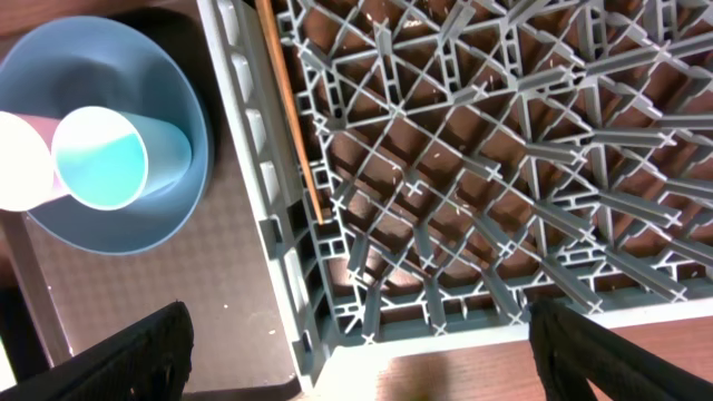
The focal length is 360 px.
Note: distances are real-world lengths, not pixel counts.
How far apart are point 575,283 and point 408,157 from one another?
16.5 cm

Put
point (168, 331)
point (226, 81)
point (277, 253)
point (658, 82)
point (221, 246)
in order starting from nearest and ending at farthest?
point (168, 331), point (226, 81), point (277, 253), point (658, 82), point (221, 246)

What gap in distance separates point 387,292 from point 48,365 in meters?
0.398

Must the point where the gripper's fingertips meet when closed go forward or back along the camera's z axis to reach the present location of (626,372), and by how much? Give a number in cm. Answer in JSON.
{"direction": "back", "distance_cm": 3.4}

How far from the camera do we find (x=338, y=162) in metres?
0.336

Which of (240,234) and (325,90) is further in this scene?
(240,234)

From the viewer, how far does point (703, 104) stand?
11.17 inches

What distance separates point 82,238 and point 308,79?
256mm

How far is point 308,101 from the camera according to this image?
320 millimetres

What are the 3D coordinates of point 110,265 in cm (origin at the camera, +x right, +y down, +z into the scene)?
(-26.1, 7.2, 38.6)

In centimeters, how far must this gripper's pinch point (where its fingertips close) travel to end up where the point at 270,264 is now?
17.4

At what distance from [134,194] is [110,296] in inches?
7.20

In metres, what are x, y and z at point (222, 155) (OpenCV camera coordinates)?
(-0.126, -0.042, 0.349)

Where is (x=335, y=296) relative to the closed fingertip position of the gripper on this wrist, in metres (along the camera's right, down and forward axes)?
(-0.017, 0.063, 0.266)

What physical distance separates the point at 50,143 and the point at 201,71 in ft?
0.436

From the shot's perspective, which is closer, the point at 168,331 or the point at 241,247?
the point at 168,331

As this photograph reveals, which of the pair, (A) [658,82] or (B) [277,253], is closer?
(B) [277,253]

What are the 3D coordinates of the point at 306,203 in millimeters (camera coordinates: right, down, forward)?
(-42, 4, 332)

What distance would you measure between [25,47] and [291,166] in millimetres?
243

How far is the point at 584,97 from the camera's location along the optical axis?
292 millimetres

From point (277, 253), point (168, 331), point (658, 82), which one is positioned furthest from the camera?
point (658, 82)

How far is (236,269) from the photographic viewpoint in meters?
0.370

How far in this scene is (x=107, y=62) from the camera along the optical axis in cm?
33.7

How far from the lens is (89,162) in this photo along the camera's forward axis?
29.2 cm

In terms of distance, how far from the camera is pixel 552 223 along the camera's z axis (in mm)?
291

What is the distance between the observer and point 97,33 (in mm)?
305

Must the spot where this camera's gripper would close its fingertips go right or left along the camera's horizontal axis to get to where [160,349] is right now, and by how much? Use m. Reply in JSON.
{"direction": "left", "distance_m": 0.044}
